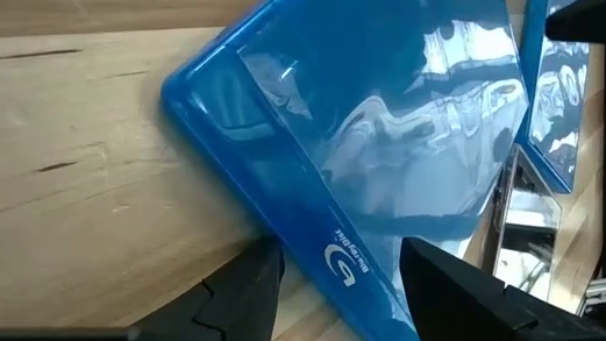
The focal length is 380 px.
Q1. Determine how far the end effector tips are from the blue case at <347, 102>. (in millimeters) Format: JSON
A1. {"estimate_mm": 49}

